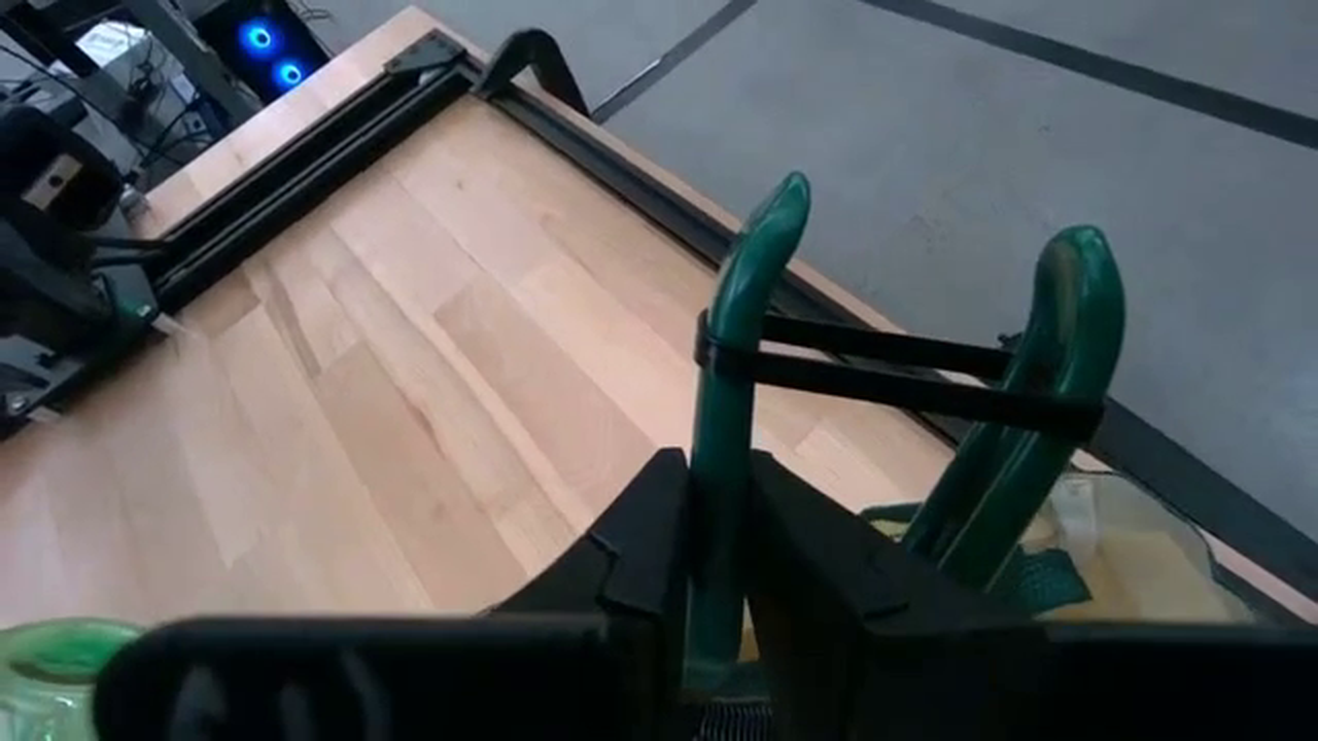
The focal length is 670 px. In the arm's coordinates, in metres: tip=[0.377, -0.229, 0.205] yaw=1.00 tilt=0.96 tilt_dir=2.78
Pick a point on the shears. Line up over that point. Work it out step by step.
Shears: pixel (717, 484)
Spot straight below the gripper: (719, 481)
Offset right in the image ≈ 0.002 m
Offset up in the image ≈ -0.006 m
Image right, in the arm's axes = (cos(yaw), sin(yaw)) = (cos(1.00), sin(1.00)) = (0.540, 0.841)
Image up, in the arm's axes = (-sin(yaw), cos(yaw)) = (-0.841, 0.540)
Move = offset right × image right + offset up × image up = 0.002 × (0.540, 0.841) + (-0.006) × (-0.841, 0.540) = (0.006, -0.002) m
Target = tip + move = (0.377, -0.229) + (0.006, -0.002) = (0.383, -0.231) m
Distance to move = √(0.006² + (-0.002)²) = 0.006 m
Lined up already (within 0.02 m)? 0.006 < 0.02, so yes
